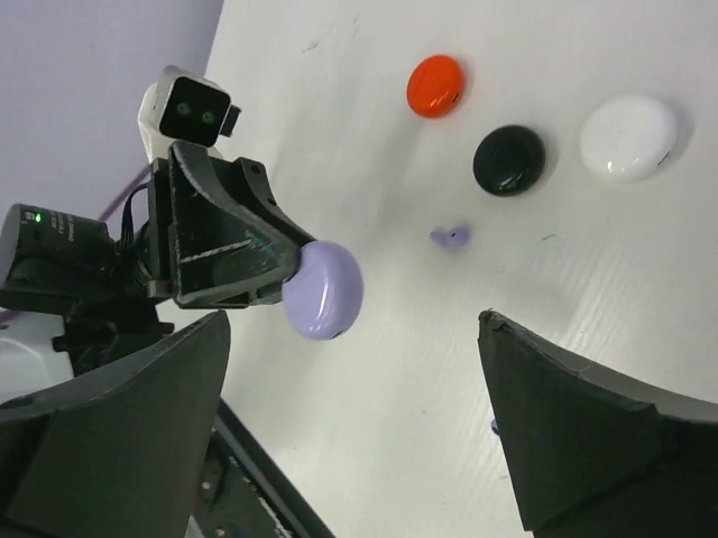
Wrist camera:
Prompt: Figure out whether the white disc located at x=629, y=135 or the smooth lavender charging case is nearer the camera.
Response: smooth lavender charging case

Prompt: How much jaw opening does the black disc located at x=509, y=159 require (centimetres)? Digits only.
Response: 4.7

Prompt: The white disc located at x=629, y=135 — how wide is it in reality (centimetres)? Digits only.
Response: 4.7

